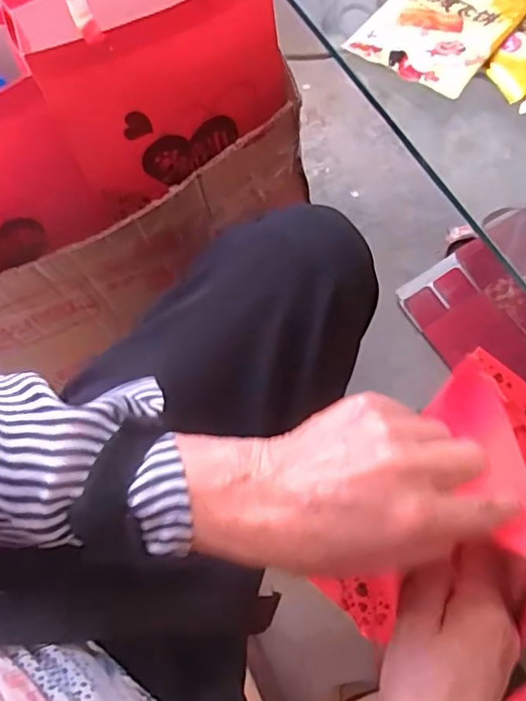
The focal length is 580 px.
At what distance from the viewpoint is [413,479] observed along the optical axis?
242 mm

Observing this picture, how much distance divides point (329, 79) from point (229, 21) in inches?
27.44

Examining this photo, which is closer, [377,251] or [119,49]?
[119,49]

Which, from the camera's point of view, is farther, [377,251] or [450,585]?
[377,251]

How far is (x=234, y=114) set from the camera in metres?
0.514

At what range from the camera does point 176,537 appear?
10.79 inches

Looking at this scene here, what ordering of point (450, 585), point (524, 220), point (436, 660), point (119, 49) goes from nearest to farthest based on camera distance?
point (436, 660) → point (450, 585) → point (119, 49) → point (524, 220)

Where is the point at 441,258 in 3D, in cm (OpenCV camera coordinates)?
(28.1, -14.4, 87.4)

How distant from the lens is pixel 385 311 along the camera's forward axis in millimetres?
871

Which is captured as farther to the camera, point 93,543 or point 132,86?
point 132,86

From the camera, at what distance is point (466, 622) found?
0.273 metres

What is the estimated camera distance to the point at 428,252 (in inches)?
34.89

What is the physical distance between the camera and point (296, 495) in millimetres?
266

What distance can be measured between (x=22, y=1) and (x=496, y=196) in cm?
78.3

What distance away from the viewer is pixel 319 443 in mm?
274

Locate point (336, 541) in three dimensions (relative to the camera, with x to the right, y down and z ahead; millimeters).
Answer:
(34, 85, 256)

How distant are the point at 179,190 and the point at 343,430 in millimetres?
285

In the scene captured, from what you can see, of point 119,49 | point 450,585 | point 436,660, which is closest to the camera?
point 436,660

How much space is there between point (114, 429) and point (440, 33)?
382mm

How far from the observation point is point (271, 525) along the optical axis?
0.266m

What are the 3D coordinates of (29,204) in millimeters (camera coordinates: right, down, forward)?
(-187, -120, 508)

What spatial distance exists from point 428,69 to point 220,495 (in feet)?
1.160

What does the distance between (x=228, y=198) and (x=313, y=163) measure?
552 millimetres
